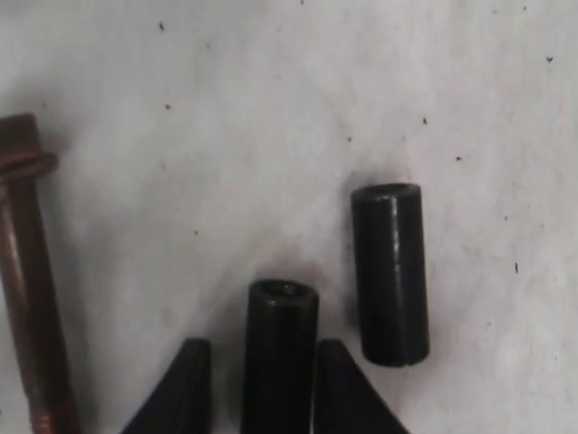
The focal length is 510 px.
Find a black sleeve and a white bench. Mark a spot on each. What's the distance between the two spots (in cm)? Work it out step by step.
Black sleeve: at (281, 382), depth ≈ 10.1 cm
White bench: at (234, 73), depth ≈ 10.5 cm
Difference across the image ≈ 6.3 cm
Depth difference = 10.5 - 10.1 = 0.4 cm
Distance = √(difference across the image² + depth difference²) = √(6.3² + 0.4²) = 6.3 cm
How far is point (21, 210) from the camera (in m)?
0.094
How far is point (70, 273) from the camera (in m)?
0.110
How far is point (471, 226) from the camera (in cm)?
13.2
